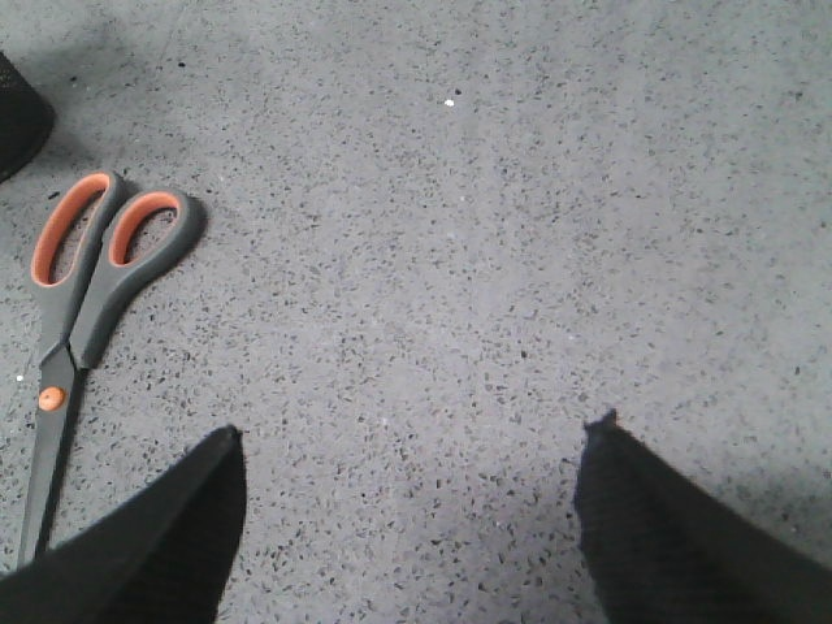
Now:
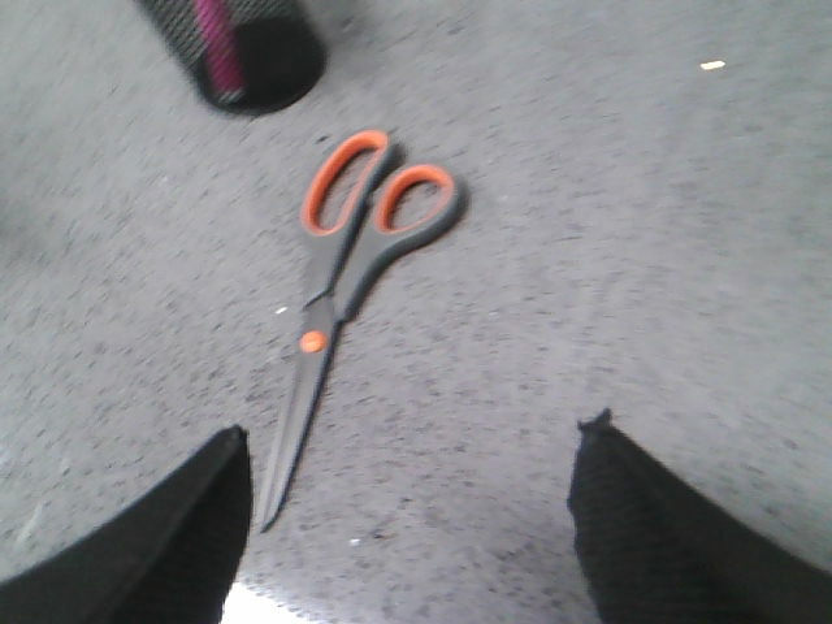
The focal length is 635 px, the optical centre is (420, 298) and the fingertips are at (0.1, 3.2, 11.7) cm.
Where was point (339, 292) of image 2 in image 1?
[76, 339]
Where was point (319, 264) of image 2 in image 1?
[52, 317]
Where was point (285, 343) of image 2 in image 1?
[27, 411]
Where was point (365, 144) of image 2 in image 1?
[94, 187]
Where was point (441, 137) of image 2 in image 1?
[174, 164]
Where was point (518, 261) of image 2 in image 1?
[260, 262]
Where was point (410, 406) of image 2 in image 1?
[165, 434]
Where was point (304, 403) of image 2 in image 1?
[49, 466]
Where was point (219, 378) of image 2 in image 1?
out of view
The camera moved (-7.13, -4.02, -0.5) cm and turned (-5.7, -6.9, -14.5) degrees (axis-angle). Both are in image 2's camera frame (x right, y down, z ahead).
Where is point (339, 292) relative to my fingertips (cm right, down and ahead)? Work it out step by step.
Match in image 1: (76, 339)
Lens distortion: small
With the camera's turn undone = (76, 339) rotated by (5.7, 6.9, 14.5) degrees = (176, 202)
Parallax in x = 176 - 339 = -163 px
Pixels from centre = 176 - 420 = -244 px
Depth = (focal length * move right - pixels from centre * move ahead) / parallax = (635 * (-7.13) - (-244) * (-0.5)) / (-163) = (-4527.55 - 122) / (-163) = -4649.55 / (-163) = 28.5 cm
Right of the camera = (x - centre x) * depth / focal length = (339 - 420) * 28.5 / 635 = -3.6 cm
Down from the camera = (y - centre y) * depth / focal length = (292 - 298) * 28.5 / 635 = -0.3 cm
Offset = (right, down, depth) - fingertips = (-3.6, -0.3, 28.5) - (0.1, 3.2, 11.7) = (-3.7, -3.5, 16.8) cm
If I closed now, would that point be between the fingertips? no
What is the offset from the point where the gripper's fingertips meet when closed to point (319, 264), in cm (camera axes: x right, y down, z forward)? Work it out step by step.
Match in image 1: (52, 317)
Lens distortion: small
With the camera's turn undone = (52, 317) rotated by (5.7, 6.9, 14.5) degrees = (159, 176)
Parallax in x = 159 - 319 = -160 px
Pixels from centre = 159 - 420 = -261 px
Depth = (focal length * move right - pixels from centre * move ahead) / parallax = (635 * (-7.13) - (-261) * (-0.5)) / (-160) = (-4527.55 - 130.5) / (-160) = -4658.05 / (-160) = 29.1 cm
Right of the camera = (x - centre x) * depth / focal length = (319 - 420) * 29.1 / 635 = -4.6 cm
Down from the camera = (y - centre y) * depth / focal length = (264 - 298) * 29.1 / 635 = -1.6 cm
Offset = (right, down, depth) - fingertips = (-4.6, -1.6, 29.1) - (0.1, 3.2, 11.7) = (-4.7, -4.8, 17.4) cm
If I closed now, would that point be between the fingertips? no
